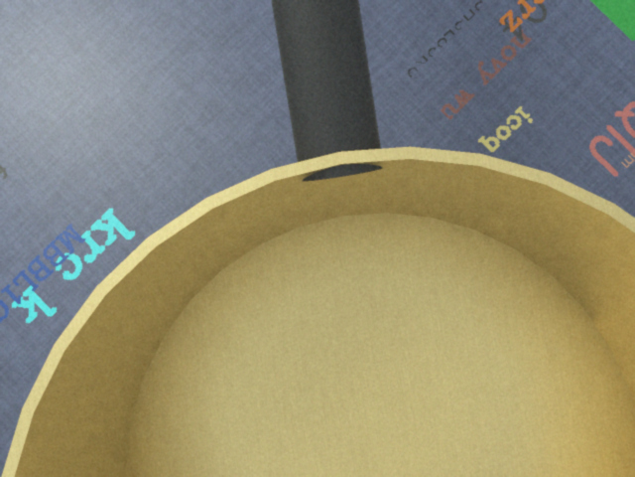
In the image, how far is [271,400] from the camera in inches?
12.94

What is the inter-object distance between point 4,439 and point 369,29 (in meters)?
0.206

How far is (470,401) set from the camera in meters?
0.327

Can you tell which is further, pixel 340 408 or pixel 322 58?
pixel 340 408

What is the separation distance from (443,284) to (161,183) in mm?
112

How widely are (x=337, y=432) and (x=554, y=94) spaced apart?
5.87 inches

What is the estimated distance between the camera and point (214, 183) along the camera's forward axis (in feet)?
1.110

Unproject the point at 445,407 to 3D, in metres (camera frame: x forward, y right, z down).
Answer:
(0.327, 0.047, 0.062)

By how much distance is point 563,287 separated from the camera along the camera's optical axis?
328mm

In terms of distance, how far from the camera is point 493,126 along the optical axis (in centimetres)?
33.7

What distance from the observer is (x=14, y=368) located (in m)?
0.336

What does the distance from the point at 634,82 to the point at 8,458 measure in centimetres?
25.3

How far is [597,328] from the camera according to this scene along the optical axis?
0.327 meters

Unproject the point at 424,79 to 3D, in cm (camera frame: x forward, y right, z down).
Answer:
(33.9, 4.0, -6.0)

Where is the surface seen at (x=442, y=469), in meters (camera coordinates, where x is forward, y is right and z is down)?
(0.325, 0.045, 0.084)

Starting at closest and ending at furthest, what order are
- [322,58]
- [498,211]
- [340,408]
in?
[322,58] → [498,211] → [340,408]

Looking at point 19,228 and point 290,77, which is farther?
point 19,228

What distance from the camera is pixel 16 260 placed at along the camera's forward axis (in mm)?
338

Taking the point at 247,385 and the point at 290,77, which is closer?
the point at 290,77

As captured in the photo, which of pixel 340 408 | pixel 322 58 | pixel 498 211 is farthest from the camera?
pixel 340 408

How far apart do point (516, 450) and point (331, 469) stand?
6.7 centimetres

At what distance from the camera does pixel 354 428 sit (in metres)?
0.327

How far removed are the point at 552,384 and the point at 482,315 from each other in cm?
3.5
